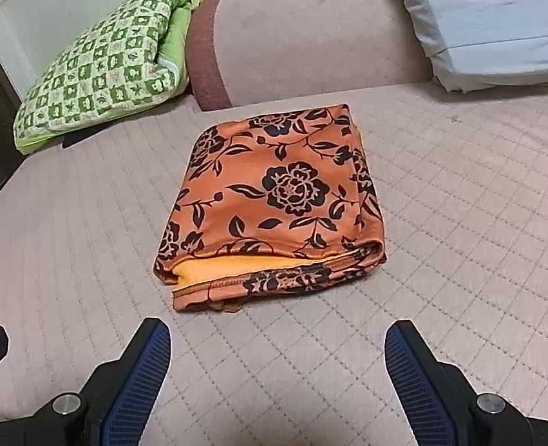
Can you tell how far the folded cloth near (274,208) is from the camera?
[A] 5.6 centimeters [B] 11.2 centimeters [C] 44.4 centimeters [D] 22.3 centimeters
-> [C] 44.4 centimeters
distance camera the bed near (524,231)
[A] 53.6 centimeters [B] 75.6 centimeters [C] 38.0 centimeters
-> [C] 38.0 centimeters
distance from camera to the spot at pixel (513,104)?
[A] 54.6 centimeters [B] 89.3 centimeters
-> [A] 54.6 centimeters
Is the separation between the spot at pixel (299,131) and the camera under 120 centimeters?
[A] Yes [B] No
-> [A] Yes
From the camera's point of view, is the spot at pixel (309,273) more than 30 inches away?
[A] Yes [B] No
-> [B] No
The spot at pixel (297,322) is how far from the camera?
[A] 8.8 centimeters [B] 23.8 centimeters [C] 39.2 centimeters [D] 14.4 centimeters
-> [C] 39.2 centimeters
